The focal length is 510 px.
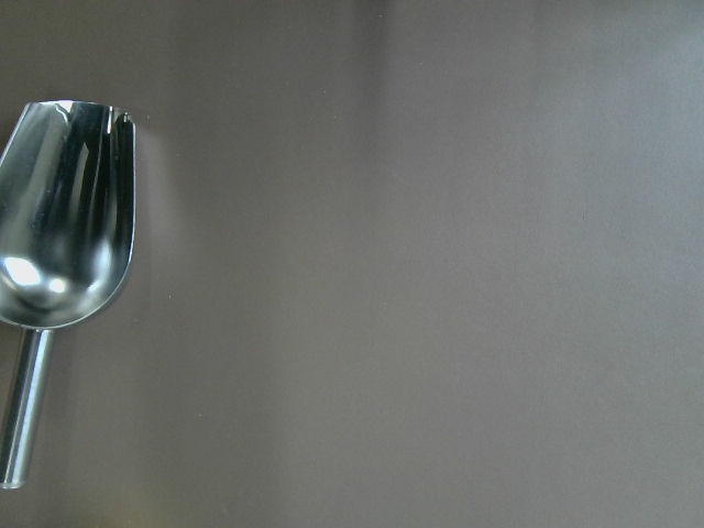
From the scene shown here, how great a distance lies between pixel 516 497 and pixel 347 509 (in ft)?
0.39

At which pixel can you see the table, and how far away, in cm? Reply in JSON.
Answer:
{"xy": [440, 276], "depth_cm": 34.8}

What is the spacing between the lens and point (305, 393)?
351 mm

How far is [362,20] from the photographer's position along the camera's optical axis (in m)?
0.34

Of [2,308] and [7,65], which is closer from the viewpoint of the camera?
[2,308]

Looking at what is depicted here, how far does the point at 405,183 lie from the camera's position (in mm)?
344

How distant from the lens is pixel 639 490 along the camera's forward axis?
361 mm

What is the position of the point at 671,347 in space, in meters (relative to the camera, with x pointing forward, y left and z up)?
(0.355, -0.222, -0.059)

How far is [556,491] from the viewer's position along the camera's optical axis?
36.0 centimetres

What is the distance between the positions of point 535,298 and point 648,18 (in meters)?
0.20

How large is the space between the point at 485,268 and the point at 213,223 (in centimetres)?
18.7

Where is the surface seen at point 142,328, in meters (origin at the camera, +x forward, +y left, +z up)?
(0.346, 0.143, -0.045)

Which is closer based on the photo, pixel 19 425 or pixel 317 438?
pixel 19 425

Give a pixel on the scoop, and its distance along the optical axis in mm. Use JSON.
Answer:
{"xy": [65, 242], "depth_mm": 318}

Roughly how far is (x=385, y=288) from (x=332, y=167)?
89mm

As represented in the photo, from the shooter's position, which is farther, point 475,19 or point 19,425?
point 475,19

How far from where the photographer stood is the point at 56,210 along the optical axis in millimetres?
318

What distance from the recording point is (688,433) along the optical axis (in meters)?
0.36

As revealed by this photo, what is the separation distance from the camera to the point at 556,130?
1.127 ft
